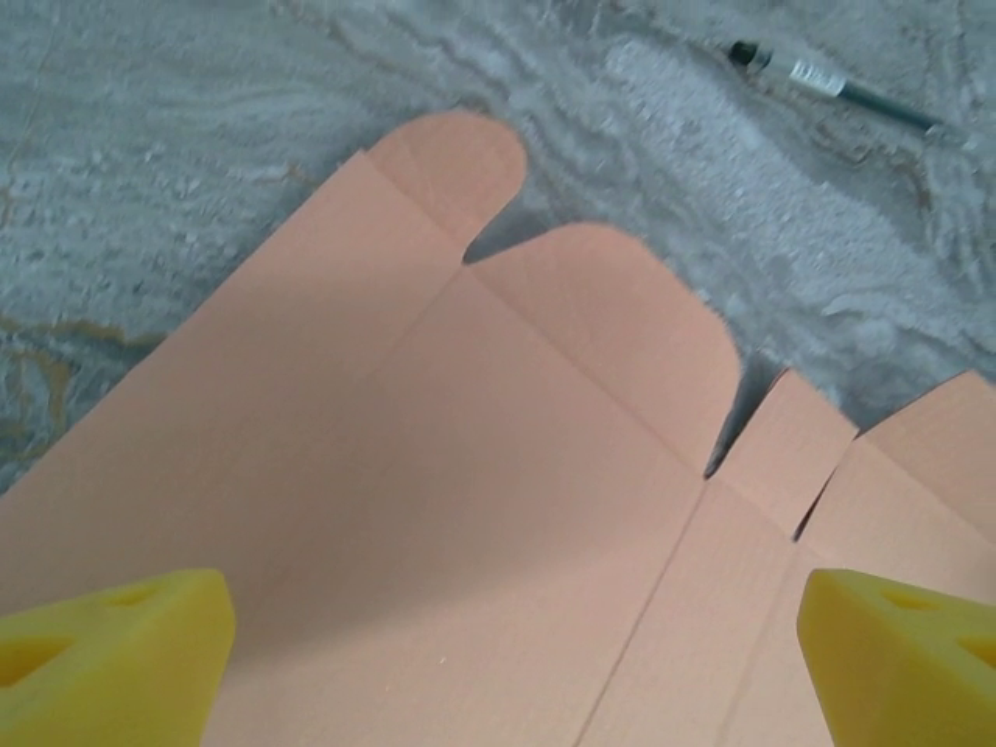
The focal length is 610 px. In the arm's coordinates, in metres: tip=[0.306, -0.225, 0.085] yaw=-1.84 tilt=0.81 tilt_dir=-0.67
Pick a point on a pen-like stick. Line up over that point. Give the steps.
Pen-like stick: at (831, 81)
Going straight down, the gripper lands at: (412, 583)
Error right in the picture ≈ 0.170 m
Error up in the picture ≈ 0.200 m
Picture right, in the arm's axes = (cos(yaw), sin(yaw)) = (cos(-1.84), sin(-1.84)) = (-0.266, -0.964)
Picture up, in the arm's axes = (-sin(yaw), cos(yaw)) = (0.964, -0.266)
Move = error right × picture right + error up × picture up = 0.170 × (-0.266, -0.964) + 0.200 × (0.964, -0.266) = (0.148, -0.217) m
Target = tip + move = (0.306, -0.225) + (0.148, -0.217) = (0.454, -0.442) m
Length of the move = √(0.148² + (-0.217)²) = 0.263 m
Lined up to begin with (within 0.02 m)? 0.263 ≥ 0.02, so no
